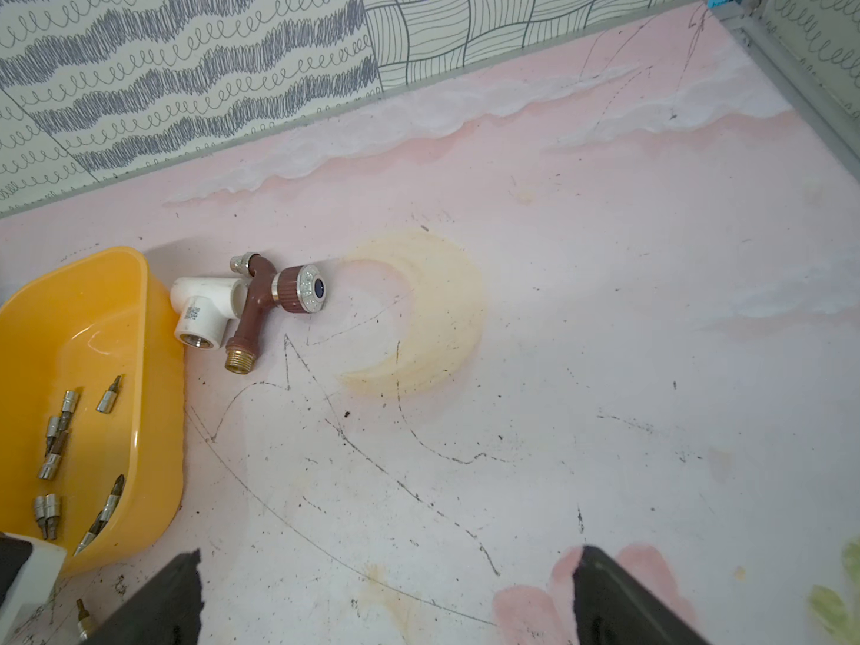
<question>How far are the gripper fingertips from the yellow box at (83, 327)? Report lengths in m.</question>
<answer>0.434 m</answer>
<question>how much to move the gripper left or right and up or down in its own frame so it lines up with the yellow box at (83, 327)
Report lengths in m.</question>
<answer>Left 0.305 m, down 0.076 m</answer>
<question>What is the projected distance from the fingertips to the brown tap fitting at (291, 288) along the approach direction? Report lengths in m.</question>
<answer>0.243 m</answer>
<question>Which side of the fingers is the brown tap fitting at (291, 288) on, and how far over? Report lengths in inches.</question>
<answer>Left 3.0 in</answer>
